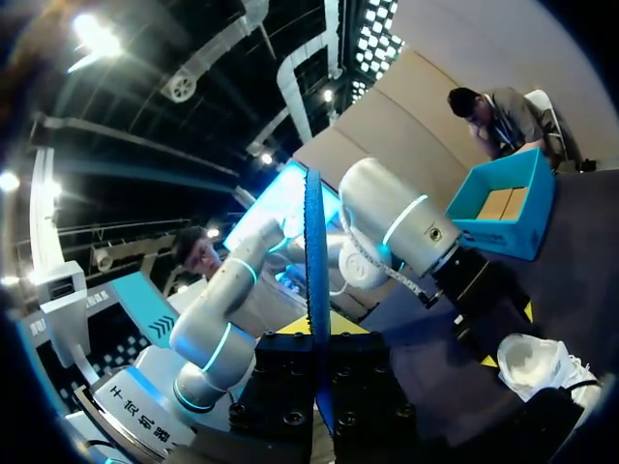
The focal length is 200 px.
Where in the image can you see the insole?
[316,272]

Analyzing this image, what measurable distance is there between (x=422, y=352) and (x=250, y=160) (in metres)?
6.895

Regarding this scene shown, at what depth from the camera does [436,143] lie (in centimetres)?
204.0

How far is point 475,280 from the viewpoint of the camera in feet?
0.622

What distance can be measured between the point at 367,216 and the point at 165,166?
5686 millimetres

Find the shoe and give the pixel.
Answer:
(537,362)

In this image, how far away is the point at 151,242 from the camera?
4.939 metres

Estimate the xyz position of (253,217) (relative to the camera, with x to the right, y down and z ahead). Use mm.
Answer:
(-644, -192, 1809)

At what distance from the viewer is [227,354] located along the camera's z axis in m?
0.297

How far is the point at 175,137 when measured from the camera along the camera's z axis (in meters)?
3.405

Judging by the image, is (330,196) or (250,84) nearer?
(330,196)

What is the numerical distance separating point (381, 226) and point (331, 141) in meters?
2.042

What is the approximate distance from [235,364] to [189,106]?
4952mm

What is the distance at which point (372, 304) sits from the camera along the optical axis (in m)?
2.257

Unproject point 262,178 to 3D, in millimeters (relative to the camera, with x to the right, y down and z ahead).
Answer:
(-2104, -2058, 6634)

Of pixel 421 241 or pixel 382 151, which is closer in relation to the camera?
pixel 421 241

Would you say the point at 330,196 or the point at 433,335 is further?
the point at 330,196

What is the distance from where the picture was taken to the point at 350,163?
6.680 feet

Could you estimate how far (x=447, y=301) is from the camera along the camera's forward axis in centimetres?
54.1
